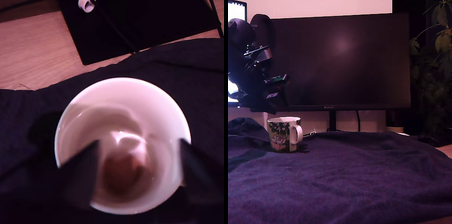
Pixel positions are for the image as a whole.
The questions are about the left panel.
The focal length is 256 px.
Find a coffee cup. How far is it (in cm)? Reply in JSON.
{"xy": [115, 105], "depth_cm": 18.8}
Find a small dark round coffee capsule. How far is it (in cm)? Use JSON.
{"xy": [121, 170], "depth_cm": 19.8}
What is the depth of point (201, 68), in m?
0.255
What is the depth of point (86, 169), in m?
0.103
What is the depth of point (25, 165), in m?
0.202
